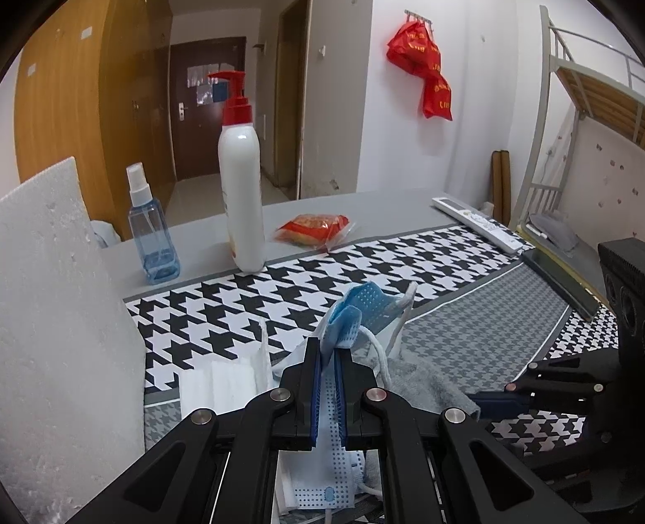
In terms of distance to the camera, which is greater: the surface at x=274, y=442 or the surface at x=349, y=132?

The farther one is the surface at x=349, y=132.

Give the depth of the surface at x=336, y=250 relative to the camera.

Around 1.0 feet.

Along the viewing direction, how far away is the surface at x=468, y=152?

Somewhere near 5.0 feet.

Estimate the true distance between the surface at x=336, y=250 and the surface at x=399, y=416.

Approximately 0.8 feet.

